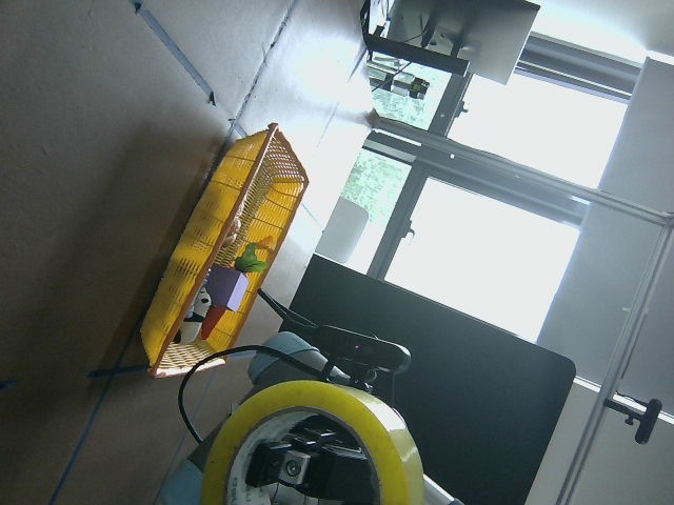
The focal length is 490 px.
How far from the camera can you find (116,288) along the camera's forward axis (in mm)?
691

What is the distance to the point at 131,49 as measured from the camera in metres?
0.54

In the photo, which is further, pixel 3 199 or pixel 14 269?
pixel 14 269

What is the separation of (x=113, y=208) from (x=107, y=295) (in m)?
0.13

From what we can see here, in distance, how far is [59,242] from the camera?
1.799ft

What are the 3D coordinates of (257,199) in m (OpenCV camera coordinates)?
(-0.162, -0.114, 0.994)

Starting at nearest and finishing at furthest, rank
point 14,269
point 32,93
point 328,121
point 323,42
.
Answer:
point 32,93 → point 14,269 → point 323,42 → point 328,121

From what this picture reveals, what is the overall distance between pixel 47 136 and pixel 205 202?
1.072 ft

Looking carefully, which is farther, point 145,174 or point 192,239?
point 192,239

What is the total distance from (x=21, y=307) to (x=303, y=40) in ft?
2.36

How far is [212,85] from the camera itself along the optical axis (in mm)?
729

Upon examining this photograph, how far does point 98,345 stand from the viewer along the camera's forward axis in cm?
70.7

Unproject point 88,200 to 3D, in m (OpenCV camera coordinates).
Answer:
(-0.291, -0.065, 0.574)

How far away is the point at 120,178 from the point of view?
0.61 m

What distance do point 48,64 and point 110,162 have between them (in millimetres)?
152

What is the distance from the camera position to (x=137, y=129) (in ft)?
1.99

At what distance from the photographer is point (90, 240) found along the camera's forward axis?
1.986 ft

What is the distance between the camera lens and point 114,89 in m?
0.54

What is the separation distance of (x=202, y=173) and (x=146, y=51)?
0.820 ft

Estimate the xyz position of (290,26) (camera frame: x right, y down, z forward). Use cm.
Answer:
(-8.7, -41.9, 89.7)

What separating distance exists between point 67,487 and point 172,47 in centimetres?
68.1

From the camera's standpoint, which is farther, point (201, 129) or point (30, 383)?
point (201, 129)

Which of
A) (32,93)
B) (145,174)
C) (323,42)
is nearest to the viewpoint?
(32,93)
